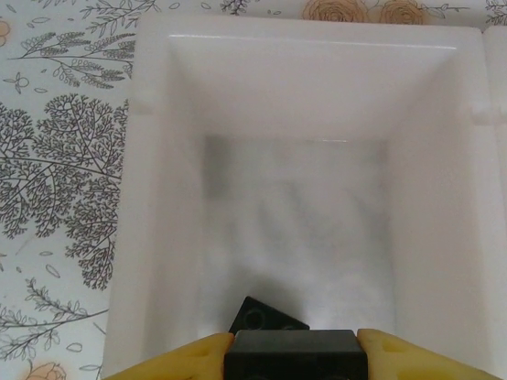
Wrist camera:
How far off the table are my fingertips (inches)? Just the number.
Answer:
3.4
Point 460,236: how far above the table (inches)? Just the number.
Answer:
2.7
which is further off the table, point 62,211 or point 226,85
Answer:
point 226,85
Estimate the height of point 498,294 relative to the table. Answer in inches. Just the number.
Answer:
3.1
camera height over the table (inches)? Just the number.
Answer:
7.2
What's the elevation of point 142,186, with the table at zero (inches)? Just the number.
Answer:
3.1
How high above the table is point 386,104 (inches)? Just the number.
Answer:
1.9
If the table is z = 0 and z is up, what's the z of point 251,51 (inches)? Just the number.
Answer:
2.9
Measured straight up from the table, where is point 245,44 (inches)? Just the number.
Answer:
3.0
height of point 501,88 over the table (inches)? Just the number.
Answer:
3.1
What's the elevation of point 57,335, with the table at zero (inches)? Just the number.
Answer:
0.0
